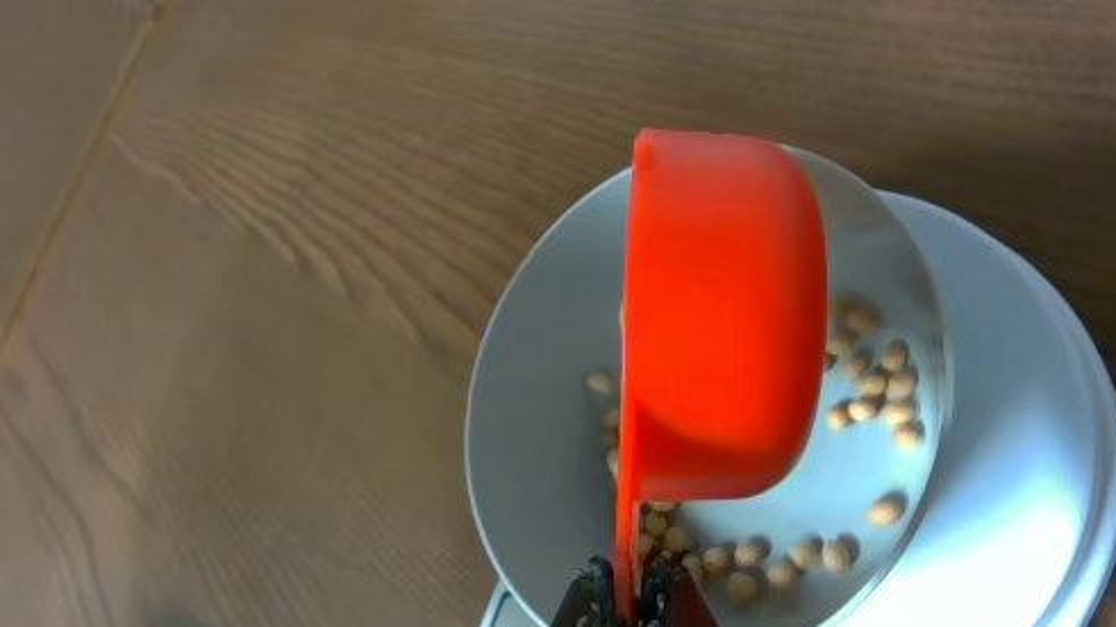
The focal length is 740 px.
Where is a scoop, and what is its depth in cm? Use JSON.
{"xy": [726, 232], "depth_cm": 9.7}
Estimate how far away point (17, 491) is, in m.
0.58
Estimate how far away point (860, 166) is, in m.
0.24
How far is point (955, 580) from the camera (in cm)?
16.1
